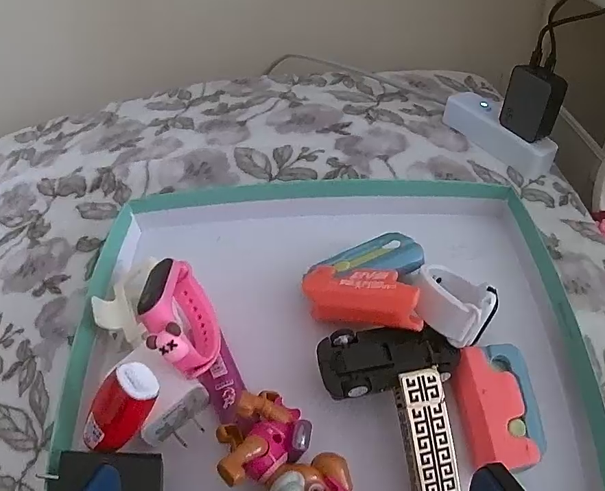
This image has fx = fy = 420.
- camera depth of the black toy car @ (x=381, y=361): 20 cm
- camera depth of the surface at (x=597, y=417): 18 cm
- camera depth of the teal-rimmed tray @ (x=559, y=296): 23 cm
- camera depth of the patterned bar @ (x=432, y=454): 17 cm
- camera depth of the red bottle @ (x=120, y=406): 16 cm
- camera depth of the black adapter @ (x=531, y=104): 32 cm
